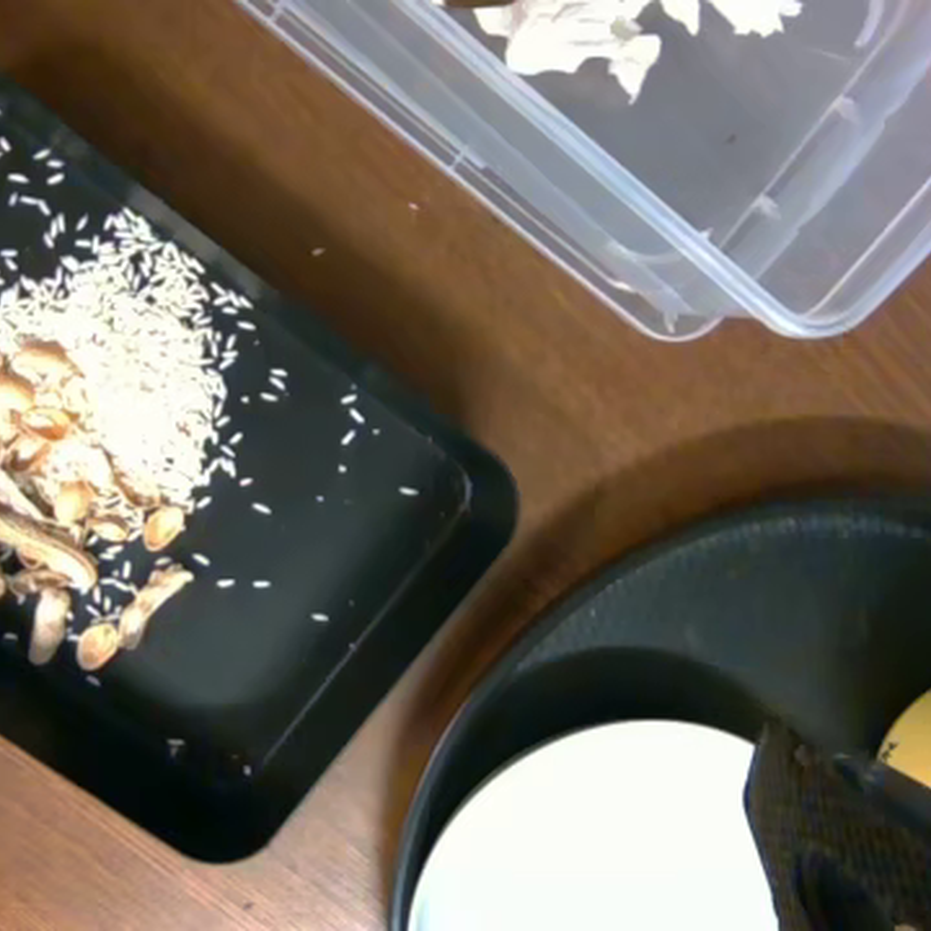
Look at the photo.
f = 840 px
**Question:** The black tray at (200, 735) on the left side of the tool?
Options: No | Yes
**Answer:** Yes

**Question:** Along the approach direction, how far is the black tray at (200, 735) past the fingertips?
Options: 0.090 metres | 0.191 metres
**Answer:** 0.191 metres

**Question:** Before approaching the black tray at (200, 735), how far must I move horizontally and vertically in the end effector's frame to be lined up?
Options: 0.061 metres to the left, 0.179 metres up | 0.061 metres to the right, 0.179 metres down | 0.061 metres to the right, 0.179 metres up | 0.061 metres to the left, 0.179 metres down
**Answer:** 0.061 metres to the left, 0.179 metres down

